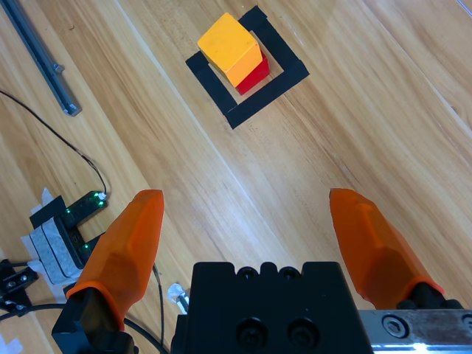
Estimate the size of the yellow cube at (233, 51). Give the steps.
Actual span ≈ 5.4 cm
Endpoints: (210, 28), (252, 70)
Span in the image = √((252 − 210)² + (70 − 28)²) = 59 px
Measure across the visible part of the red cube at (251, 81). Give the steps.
Actual span ≈ 4.7 cm
Endpoints: (242, 94), (267, 59)
Span in the image = √((267 − 242)² + (94 − 59)²) = 43 px
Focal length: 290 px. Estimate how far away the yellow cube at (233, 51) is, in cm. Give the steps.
Depth = focal length × actual span ÷ span in the image = 290 × 5.4 ÷ 59 = 26.5 cm
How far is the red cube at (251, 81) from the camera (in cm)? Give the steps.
Depth = focal length × actual span ÷ span in the image = 290 × 4.7 ÷ 43 = 31.7 cm
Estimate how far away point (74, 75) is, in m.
0.37
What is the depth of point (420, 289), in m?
0.09
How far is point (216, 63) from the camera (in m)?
0.25
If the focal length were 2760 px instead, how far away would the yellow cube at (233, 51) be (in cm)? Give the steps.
Depth = focal length × actual span ÷ span in the image = 2760 × 5.4 ÷ 59 = 252.6 cm
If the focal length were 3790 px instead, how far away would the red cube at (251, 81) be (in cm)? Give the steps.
Depth = focal length × actual span ÷ span in the image = 3790 × 4.7 ÷ 43 = 414.3 cm
